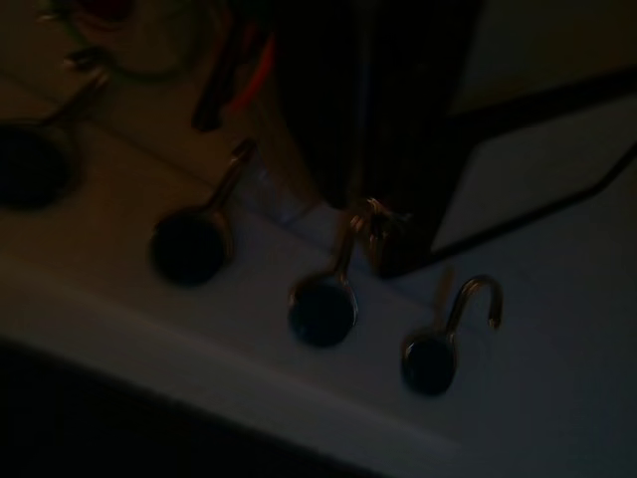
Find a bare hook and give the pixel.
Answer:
(459, 307)

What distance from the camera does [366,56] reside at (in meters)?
0.074

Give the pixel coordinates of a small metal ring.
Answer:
(376, 219)

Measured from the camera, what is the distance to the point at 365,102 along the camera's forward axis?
0.079m

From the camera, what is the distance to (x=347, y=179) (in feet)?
0.302

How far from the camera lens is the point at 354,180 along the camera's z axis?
0.092 m

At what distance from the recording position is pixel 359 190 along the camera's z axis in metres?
0.094
